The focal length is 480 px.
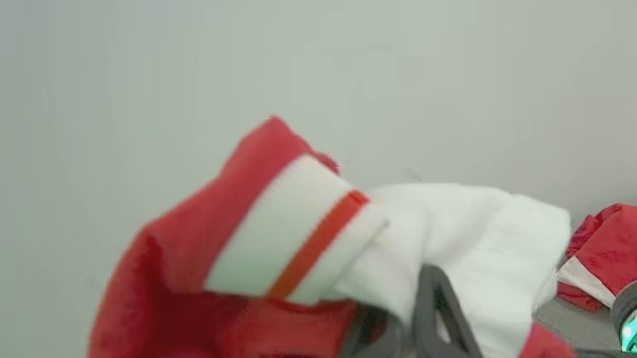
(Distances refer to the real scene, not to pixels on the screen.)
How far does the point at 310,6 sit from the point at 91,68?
0.237m

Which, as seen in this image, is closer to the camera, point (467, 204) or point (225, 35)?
point (467, 204)

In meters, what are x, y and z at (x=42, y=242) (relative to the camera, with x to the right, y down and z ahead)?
(-0.279, 0.066, 0.530)

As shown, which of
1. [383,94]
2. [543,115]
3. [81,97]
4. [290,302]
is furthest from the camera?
[543,115]

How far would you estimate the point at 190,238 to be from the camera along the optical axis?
0.312ft

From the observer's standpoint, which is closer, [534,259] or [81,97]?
[534,259]

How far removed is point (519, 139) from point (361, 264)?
2.648 feet

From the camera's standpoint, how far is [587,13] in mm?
792

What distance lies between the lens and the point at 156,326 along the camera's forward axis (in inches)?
4.22

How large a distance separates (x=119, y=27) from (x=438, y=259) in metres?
0.480

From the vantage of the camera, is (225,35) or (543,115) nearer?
(225,35)

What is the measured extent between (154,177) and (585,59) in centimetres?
73.6

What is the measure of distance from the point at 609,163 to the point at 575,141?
0.160 meters

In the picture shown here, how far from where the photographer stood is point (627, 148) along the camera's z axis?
3.271 feet

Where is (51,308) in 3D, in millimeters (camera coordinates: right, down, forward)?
(-288, 141, 552)

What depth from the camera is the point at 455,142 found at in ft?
2.461

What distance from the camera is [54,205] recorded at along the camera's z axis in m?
0.525

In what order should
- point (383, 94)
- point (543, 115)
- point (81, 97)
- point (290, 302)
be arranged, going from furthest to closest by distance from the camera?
point (543, 115) → point (383, 94) → point (81, 97) → point (290, 302)

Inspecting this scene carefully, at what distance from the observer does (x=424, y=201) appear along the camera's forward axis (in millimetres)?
110

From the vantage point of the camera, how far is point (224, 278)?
0.096 meters

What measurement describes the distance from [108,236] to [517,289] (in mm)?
529

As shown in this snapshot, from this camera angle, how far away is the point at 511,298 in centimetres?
10.2

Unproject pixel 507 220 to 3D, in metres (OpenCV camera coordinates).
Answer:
(0.047, 0.010, 0.116)
